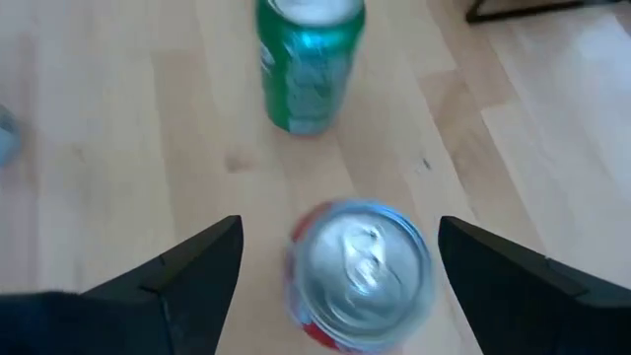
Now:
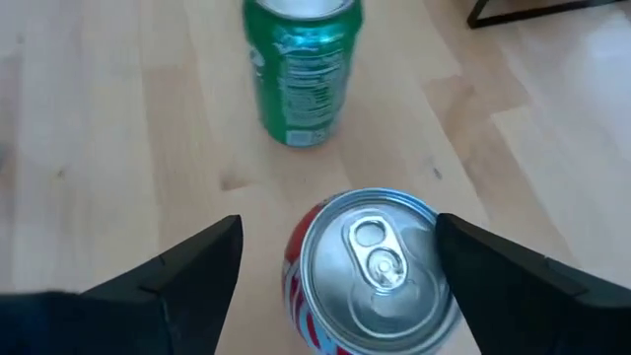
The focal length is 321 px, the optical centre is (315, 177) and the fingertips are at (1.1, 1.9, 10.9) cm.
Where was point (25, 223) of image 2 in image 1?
[45, 198]
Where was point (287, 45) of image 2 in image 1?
[295, 47]
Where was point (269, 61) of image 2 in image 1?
[278, 60]
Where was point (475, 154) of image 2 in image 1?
[463, 147]
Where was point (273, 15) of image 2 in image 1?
[284, 20]
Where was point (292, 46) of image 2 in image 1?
[299, 49]
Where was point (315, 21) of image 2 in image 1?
[322, 27]
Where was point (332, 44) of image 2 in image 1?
[337, 49]
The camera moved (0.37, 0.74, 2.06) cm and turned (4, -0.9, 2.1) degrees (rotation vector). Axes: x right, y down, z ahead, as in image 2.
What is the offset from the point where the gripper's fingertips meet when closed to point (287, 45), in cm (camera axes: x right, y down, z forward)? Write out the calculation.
Match in image 1: (295, 47)
Lens distortion: small
Without the rotation = (295, 47) rotated by (-4, 0.9, -2.1) degrees = (296, 73)
Disparity in y = 73 - 45 = 28 px
Pixels from centre = 73 - 177 = -104 px
Depth = (focal length · move down - pixels from centre · move ahead) / disparity = (321 · 0.74 - (-104) · 2.06) / 28 = (237.54 - (-214.24)) / 28 = 451.78 / 28 = 16.1 cm
Right of the camera = (x - centre x) · depth / focal length = (287 - 315) · 16.1 / 321 = -1.4 cm
Down from the camera = (y - centre y) · depth / focal length = (45 - 177) · 16.1 / 321 = -6.6 cm
Offset = (right, down, depth) - fingertips = (-1.4, -6.6, 16.1) - (1.1, 1.9, 10.9) = (-2.5, -8.5, 5.2) cm
If I closed now, would that point be between the fingertips? no
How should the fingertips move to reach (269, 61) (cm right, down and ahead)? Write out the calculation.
Match in image 1: (278, 60)
Lens distortion: small
Without the rotation = (278, 60) rotated by (-4, 0.9, -2.1) degrees = (280, 86)
Disparity in y = 86 - 61 = 25 px
Pixels from centre = 86 - 177 = -91 px
Depth = (focal length · move down - pixels from centre · move ahead) / disparity = (321 · 0.74 - (-91) · 2.06) / 25 = (237.54 - (-187.46)) / 25 = 425 / 25 = 17.0 cm
Right of the camera = (x - centre x) · depth / focal length = (269 - 315) · 17.0 / 321 = -2.4 cm
Down from the camera = (y - centre y) · depth / focal length = (61 - 177) · 17.0 / 321 = -6.1 cm
Offset = (right, down, depth) - fingertips = (-2.4, -6.1, 17.0) - (1.1, 1.9, 10.9) = (-3.5, -8.0, 6.1) cm
If I closed now, would that point be between the fingertips? no
